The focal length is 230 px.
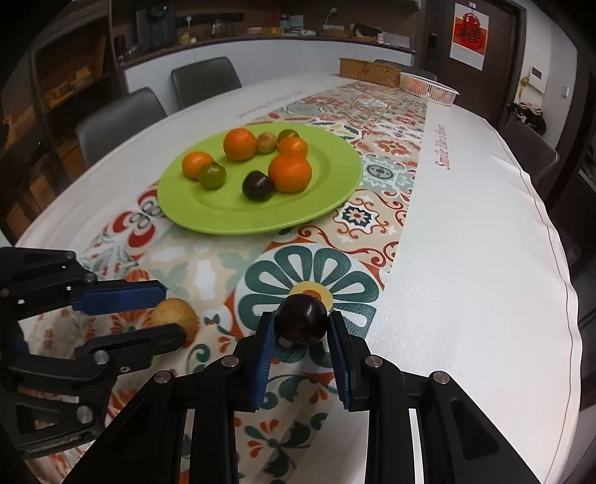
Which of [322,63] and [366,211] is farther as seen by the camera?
[322,63]

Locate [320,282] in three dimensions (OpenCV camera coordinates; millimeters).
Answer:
(13, 18, 158)

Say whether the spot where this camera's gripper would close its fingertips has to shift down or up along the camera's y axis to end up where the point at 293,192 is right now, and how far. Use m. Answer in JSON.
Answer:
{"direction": "up", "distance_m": 0.095}

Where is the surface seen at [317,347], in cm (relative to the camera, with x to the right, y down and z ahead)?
(1.0, 5.4, 13.0)

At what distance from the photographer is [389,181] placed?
9.32 inches

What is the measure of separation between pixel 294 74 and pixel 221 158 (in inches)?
70.51

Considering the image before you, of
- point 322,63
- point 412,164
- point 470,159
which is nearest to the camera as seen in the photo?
point 412,164

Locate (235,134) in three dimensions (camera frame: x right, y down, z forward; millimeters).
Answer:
(-73, -136, 224)

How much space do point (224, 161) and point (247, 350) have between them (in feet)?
0.77

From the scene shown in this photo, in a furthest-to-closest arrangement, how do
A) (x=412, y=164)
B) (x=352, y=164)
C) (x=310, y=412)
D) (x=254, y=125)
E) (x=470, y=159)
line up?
(x=470, y=159), (x=254, y=125), (x=412, y=164), (x=352, y=164), (x=310, y=412)

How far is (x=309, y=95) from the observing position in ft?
1.59

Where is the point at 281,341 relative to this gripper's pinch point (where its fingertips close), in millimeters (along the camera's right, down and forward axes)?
(-13, 15, 3)

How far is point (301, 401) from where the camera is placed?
110 millimetres

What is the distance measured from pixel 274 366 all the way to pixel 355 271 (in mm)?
86

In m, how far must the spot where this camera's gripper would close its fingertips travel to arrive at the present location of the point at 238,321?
0.04

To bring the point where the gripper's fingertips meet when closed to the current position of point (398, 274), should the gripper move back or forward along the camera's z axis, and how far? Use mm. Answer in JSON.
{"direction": "forward", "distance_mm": 32}

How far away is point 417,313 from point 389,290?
0.089 ft

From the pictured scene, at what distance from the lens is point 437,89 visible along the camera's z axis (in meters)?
0.59

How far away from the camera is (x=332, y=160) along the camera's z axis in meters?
0.23

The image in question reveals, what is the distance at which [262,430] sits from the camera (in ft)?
0.32

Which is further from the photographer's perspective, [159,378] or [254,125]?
[254,125]

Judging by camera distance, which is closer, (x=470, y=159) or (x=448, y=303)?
(x=448, y=303)

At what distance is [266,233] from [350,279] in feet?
0.25

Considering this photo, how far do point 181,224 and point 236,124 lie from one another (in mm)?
284

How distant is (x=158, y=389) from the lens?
57 millimetres

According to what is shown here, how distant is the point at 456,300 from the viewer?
147 mm

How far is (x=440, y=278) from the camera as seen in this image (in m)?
0.16
